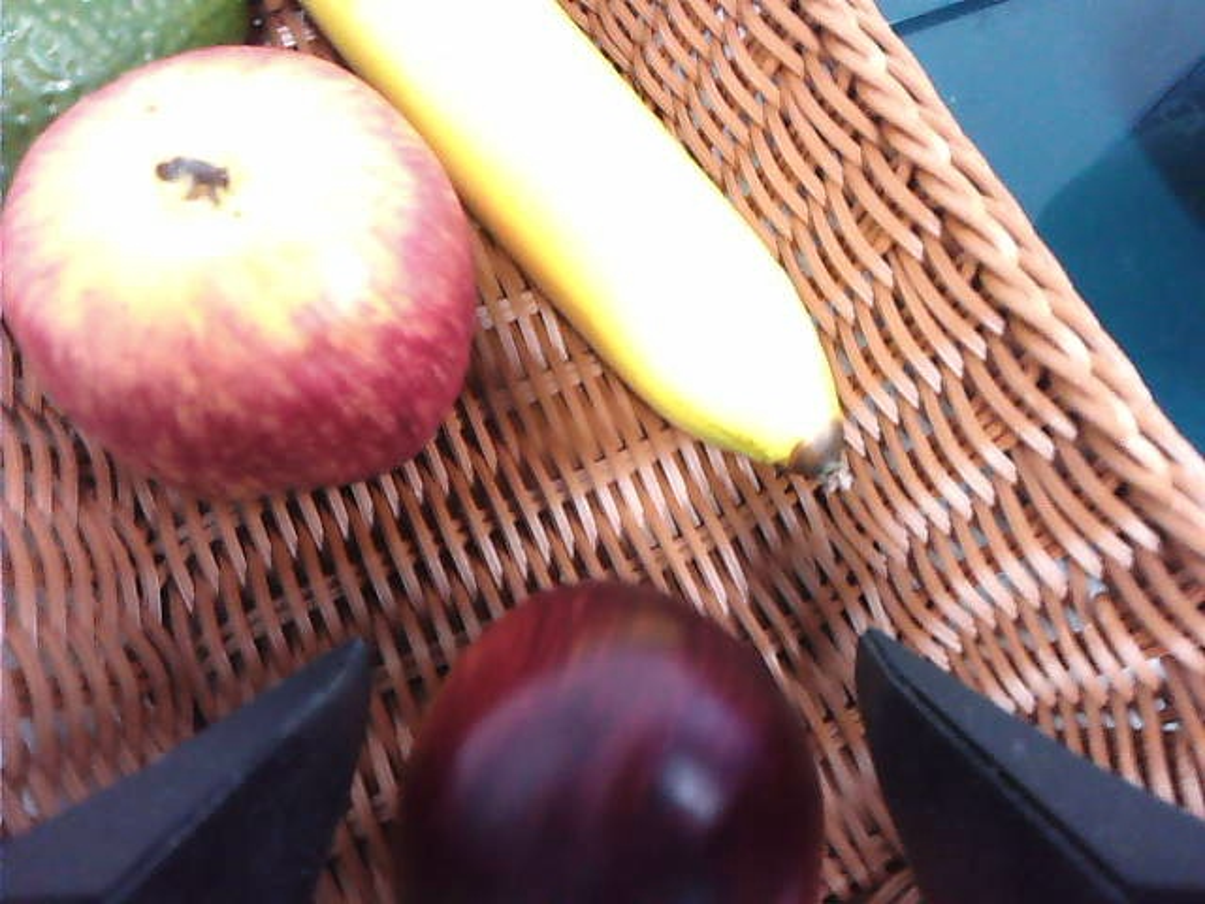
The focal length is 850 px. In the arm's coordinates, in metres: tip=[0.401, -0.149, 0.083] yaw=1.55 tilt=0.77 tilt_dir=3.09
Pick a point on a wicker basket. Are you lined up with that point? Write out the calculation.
Wicker basket: pixel (1013, 528)
Where the gripper would land if lowered vertically: (623, 658)
Offset right in the image ~ 0.069 m
Offset up in the image ~ 0.024 m
Image right, in the arm's axes = (cos(yaw), sin(yaw)) = (cos(1.55), sin(1.55)) = (0.021, 1.000)
Image up, in the arm's axes = (-sin(yaw), cos(yaw)) = (-1.000, 0.021)
Move = offset right * image right + offset up * image up = 0.069 * (0.021, 1.000) + 0.024 * (-1.000, 0.021) = (-0.023, 0.070) m
New position = tip + move = (0.401, -0.149) + (-0.023, 0.070) = (0.378, -0.079) m
Distance to move = sqrt((-0.023)**2 + 0.070**2) = 0.074 m
Lined up (within 0.02 m)? 0.074 >= 0.02, so no
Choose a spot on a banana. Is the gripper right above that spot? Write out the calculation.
Banana: pixel (554, 151)
Where the gripper would land if lowered vertically: (623, 658)
Offset right in the image ~ -0.011 m
Offset up in the image ~ 0.091 m
Image right, in the arm's axes = (cos(yaw), sin(yaw)) = (cos(1.55), sin(1.55)) = (0.021, 1.000)
Image up, in the arm's axes = (-sin(yaw), cos(yaw)) = (-1.000, 0.021)
Move = offset right * image right + offset up * image up = -0.011 * (0.021, 1.000) + 0.091 * (-1.000, 0.021) = (-0.091, -0.009) m
New position = tip + move = (0.401, -0.149) + (-0.091, -0.009) = (0.310, -0.158) m
Distance to move = sqrt((-0.091)**2 + (-0.009)**2) = 0.091 m
Lined up (within 0.02 m)? 0.091 >= 0.02, so no
